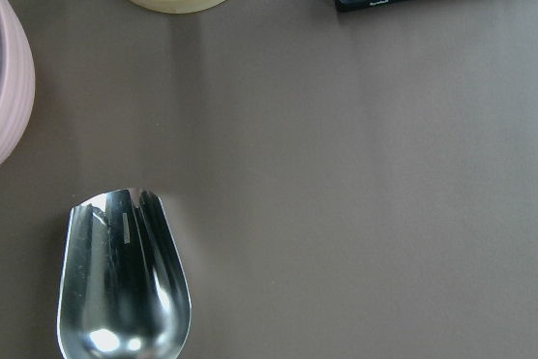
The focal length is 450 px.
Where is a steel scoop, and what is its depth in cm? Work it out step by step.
Position in the image: (124, 291)
Edges: (58, 307), (191, 307)
Apparent size = 191 - 58 = 133 px
True size ~ 9.7 cm
Depth = focal length * true size / apparent size = 450 * 9.7 / 133 = 32.8 cm
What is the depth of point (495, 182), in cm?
37.0
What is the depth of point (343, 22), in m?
0.37
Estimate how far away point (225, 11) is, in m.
0.37
